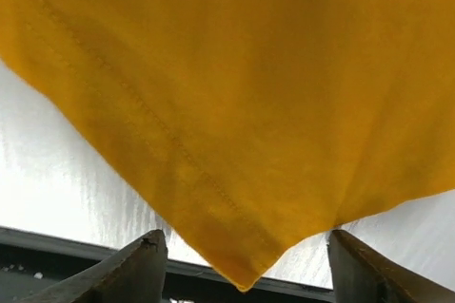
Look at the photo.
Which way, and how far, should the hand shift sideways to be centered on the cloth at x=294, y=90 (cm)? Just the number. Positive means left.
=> -1.3
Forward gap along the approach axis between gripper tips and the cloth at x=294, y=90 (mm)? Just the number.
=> 13
